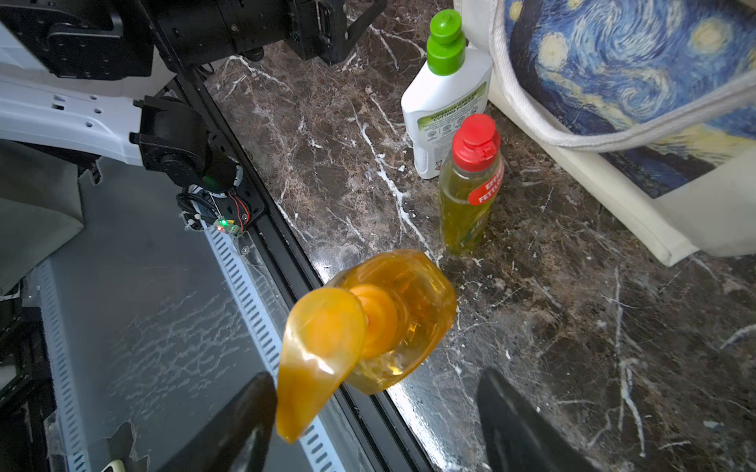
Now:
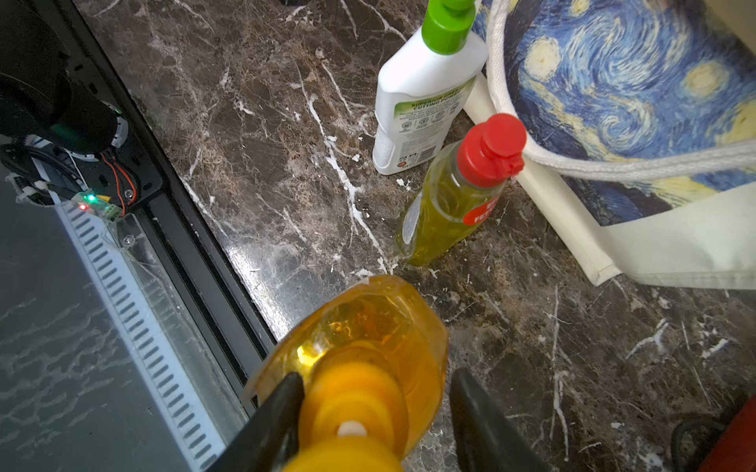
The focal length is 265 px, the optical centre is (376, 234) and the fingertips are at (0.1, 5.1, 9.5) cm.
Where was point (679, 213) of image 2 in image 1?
[725, 171]
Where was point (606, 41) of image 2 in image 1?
[606, 23]
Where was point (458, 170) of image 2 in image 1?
[454, 162]
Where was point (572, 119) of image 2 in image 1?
[592, 99]
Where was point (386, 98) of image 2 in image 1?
[409, 117]
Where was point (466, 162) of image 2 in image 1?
[456, 155]
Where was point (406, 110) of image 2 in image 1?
[427, 123]
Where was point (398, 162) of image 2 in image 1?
[436, 166]
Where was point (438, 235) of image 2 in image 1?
[456, 220]
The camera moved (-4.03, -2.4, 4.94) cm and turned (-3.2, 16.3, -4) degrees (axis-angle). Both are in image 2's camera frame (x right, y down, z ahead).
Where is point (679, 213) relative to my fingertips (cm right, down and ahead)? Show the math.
Match in image 1: (725, 171)
Lens distortion: small
Corrected for the turn = (725, 171) rotated by (3.2, -16.3, 4) degrees = (577, 190)
Disparity in x = 577 − 679 = -102 px
Pixels from centre = 577 − 376 = 201 px
Depth = (focal length × move right − pixels from centre × move ahead) / disparity = (265 × (-4.03) − 201 × 4.94) / (-102) = (-1067.95 − 992.94) / (-102) = -2060.89 / (-102) = 20.2 cm
Right of the camera ≈ 23.3 cm
Down from the camera ≈ -1.5 cm
From the fingertips = (right, down, depth) − fingertips = (23.3, -1.5, 20.2) − (0.1, 5.1, 9.5) = (23.2, -6.6, 10.7) cm
If I closed now, would that point be between the fingertips? no
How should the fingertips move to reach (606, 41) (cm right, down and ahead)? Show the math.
Match in image 1: (606, 23)
Lens distortion: small
Corrected for the turn = (606, 23) rotated by (3.2, -16.3, 4) degrees = (515, 51)
Disparity in x = 515 − 606 = -91 px
Pixels from centre = 515 − 376 = 139 px
Depth = (focal length × move right − pixels from centre × move ahead) / disparity = (265 × (-4.03) − 139 × 4.94) / (-91) = (-1067.95 − 686.66) / (-91) = -1754.61 / (-91) = 19.3 cm
Right of the camera ≈ 16.8 cm
Down from the camera ≈ -13.2 cm
From the fingertips = (right, down, depth) − fingertips = (16.8, -13.2, 19.3) − (0.1, 5.1, 9.5) = (16.7, -18.3, 9.8) cm
If I closed now, would that point be between the fingertips? no
